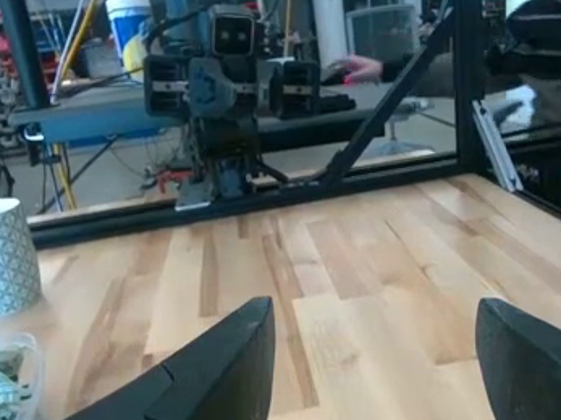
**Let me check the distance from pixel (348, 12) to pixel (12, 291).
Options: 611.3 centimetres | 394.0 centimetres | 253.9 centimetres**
253.9 centimetres

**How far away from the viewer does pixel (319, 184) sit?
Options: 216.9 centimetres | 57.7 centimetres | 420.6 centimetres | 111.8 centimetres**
57.7 centimetres

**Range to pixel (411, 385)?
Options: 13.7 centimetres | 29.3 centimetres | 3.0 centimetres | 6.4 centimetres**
29.3 centimetres

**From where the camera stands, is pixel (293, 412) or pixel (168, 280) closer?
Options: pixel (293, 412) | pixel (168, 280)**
pixel (293, 412)

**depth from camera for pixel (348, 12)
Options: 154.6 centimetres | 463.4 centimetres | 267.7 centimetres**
267.7 centimetres

